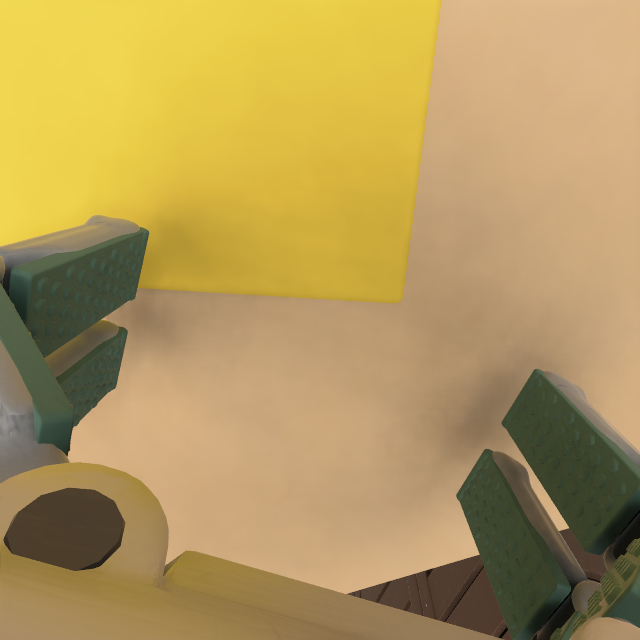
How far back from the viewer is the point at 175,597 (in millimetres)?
33

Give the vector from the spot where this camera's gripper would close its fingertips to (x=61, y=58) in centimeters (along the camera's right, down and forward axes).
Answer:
(-6.9, -8.7, -1.2)

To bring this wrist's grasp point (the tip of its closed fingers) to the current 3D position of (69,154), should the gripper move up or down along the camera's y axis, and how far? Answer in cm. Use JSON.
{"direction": "up", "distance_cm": 6.4}

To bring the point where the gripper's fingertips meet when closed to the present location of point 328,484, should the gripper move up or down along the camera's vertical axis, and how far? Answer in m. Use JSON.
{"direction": "down", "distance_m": 0.047}

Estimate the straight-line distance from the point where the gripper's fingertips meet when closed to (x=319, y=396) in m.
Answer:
0.027

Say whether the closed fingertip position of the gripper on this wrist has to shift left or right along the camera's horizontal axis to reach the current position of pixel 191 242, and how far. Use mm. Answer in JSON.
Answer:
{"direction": "left", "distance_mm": 39}

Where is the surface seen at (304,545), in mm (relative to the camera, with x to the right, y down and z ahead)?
(-6, 93, 179)

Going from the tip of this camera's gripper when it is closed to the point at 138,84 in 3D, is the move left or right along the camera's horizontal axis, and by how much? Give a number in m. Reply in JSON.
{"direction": "left", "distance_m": 0.049}

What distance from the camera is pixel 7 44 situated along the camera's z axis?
0.378 ft

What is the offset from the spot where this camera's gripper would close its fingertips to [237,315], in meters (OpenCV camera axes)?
(-0.027, -0.018, 0.014)

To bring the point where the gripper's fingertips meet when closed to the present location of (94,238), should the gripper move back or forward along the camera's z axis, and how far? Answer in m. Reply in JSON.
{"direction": "back", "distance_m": 0.035}

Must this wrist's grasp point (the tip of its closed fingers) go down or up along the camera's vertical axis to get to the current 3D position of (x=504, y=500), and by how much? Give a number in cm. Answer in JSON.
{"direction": "down", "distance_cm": 3.3}

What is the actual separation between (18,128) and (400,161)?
0.108 m

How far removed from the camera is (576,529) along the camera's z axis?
93 mm

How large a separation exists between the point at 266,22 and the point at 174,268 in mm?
73

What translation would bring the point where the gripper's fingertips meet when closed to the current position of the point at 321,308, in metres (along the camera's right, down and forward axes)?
(0.000, -0.020, 0.013)

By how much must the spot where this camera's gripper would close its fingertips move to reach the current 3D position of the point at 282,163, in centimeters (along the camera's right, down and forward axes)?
(-1.1, -6.1, -0.4)

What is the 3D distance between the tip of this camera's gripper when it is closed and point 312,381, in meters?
0.023

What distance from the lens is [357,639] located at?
0.037 meters

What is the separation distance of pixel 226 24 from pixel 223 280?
2.71 inches
